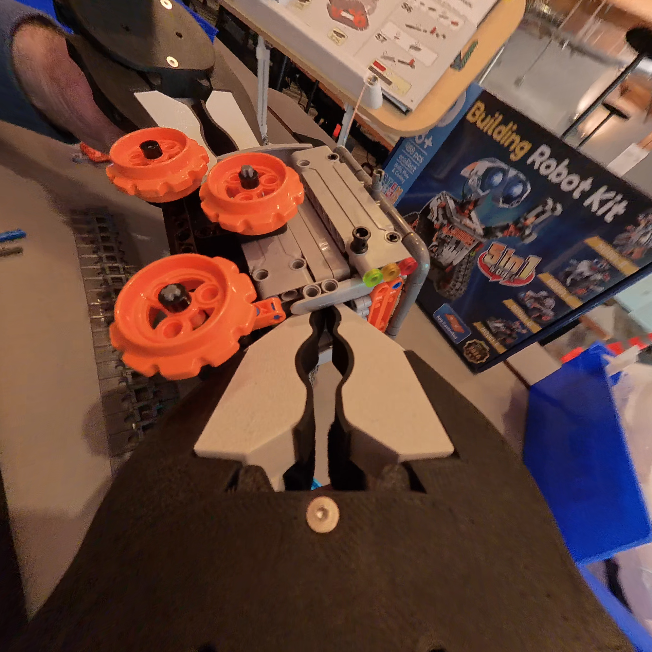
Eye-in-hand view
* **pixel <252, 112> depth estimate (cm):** 18.8
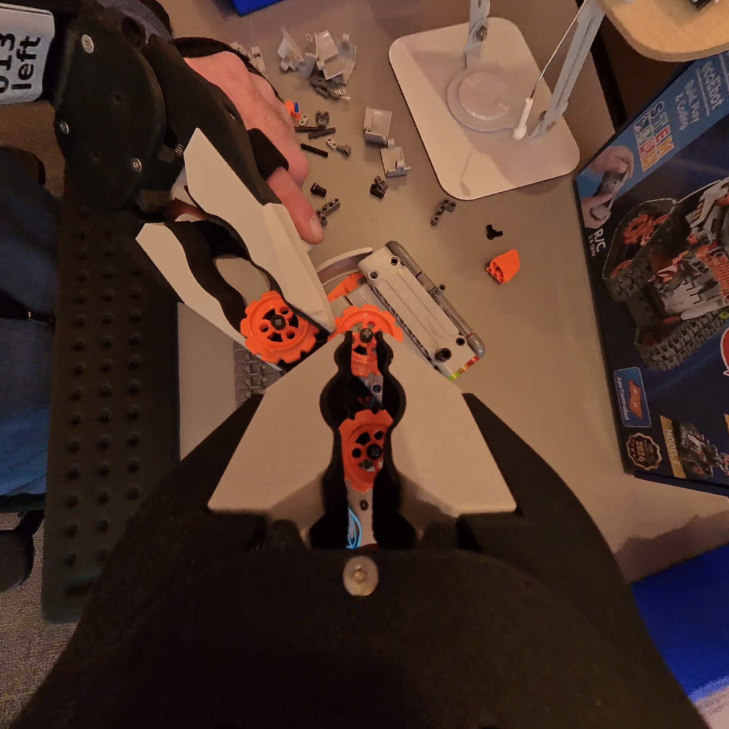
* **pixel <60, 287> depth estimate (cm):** 27.5
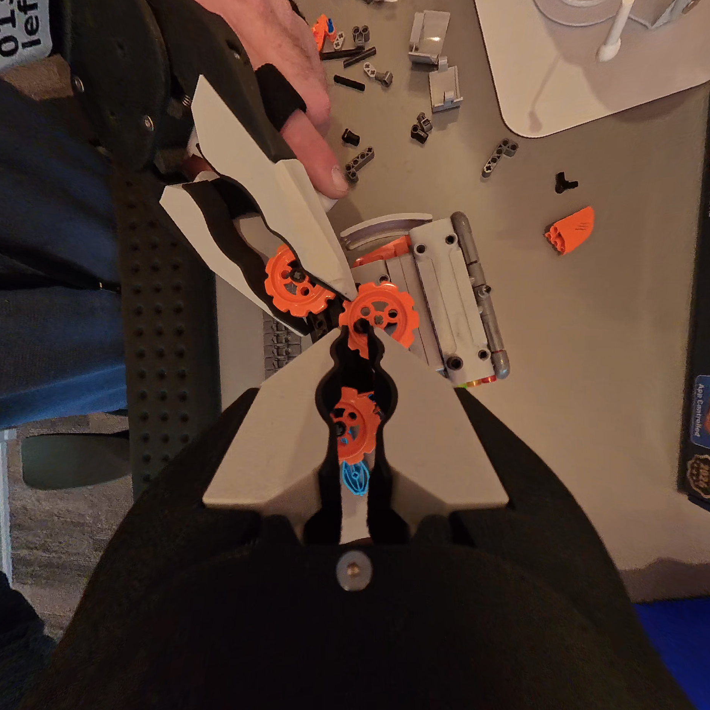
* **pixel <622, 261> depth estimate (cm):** 25.0
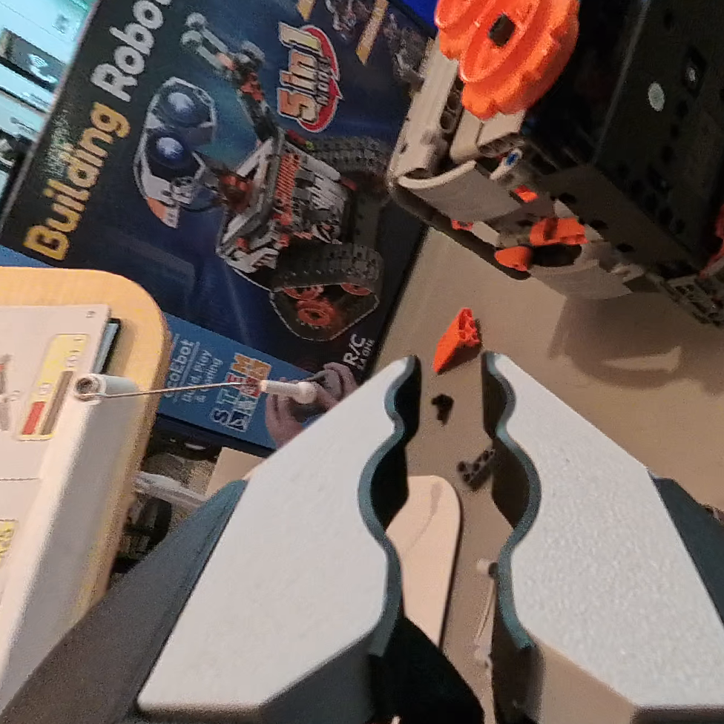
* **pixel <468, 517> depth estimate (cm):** 30.1
